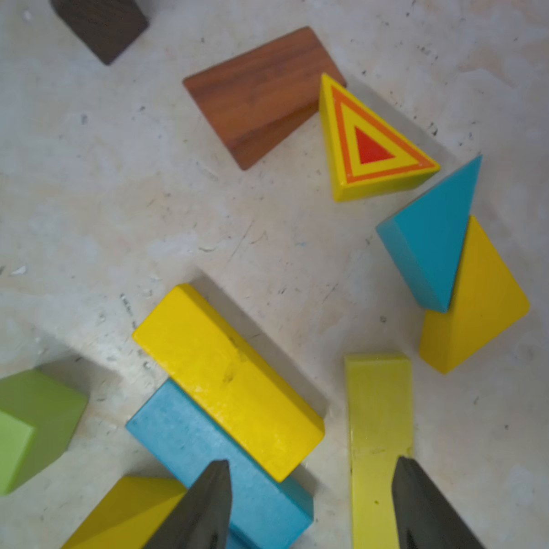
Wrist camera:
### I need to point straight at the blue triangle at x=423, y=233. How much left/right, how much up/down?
4.0 cm right / 5.4 cm up

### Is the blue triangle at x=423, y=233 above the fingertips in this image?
yes

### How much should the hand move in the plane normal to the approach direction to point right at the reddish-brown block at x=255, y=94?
2.5 cm left / 9.9 cm up

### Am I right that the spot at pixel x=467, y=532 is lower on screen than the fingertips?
yes

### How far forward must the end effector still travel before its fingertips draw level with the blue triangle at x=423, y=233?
5.1 cm

